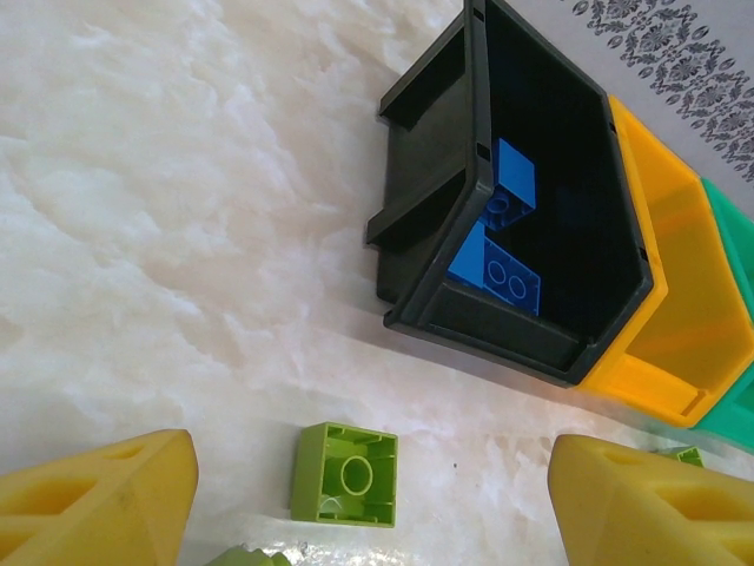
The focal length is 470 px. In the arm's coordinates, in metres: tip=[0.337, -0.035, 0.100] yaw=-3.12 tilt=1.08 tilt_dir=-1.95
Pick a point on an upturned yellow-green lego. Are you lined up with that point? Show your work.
Upturned yellow-green lego: at (344, 474)
Spot straight below the gripper: (222, 486)
Error right in the picture ≈ 0.039 m
Error up in the picture ≈ 0.005 m
Picture right, in the arm's axes = (cos(yaw), sin(yaw)) = (cos(-3.12), sin(-3.12)) = (-1.000, -0.022)
Picture up, in the arm's axes = (-sin(yaw), cos(yaw)) = (0.022, -1.000)
Move = error right × picture right + error up × picture up = 0.039 × (-1.000, -0.022) + 0.005 × (0.022, -1.000) = (-0.039, -0.006) m
Goal = tip + move = (0.337, -0.035) + (-0.039, -0.006) = (0.298, -0.041) m
Length of the move = √((-0.039)² + (-0.006)²) = 0.039 m
Lined up (within 0.02 m)? 0.039 ≥ 0.02, so no
